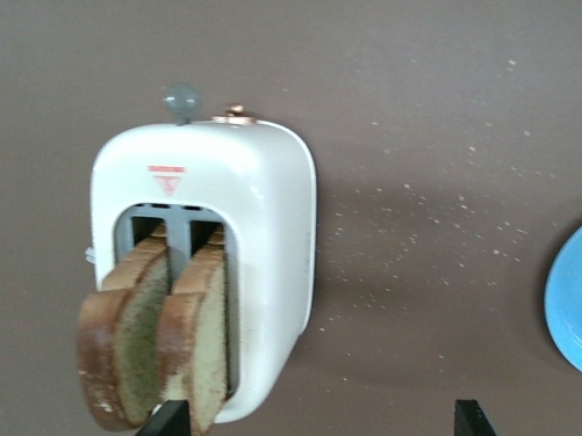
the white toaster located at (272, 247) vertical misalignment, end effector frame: up 1.8 inches
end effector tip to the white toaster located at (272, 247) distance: 6.3 inches
